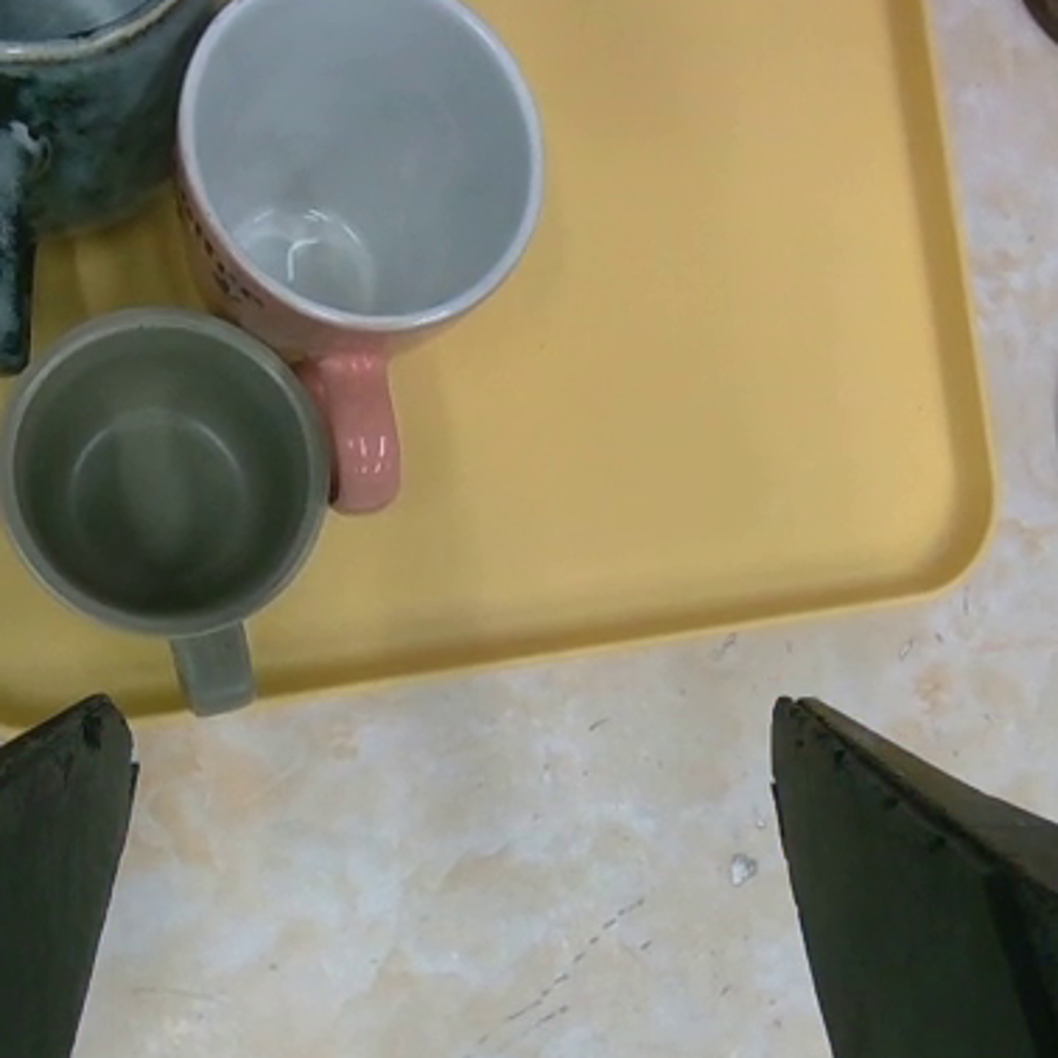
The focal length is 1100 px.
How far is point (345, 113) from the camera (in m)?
0.239
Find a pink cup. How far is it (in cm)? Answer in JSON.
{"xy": [362, 152], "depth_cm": 25.1}
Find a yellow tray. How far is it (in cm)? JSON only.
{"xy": [712, 334], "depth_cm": 31.7}
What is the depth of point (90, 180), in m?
0.215
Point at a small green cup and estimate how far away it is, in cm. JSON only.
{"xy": [158, 474], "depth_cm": 26.6}
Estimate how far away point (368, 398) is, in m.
0.216
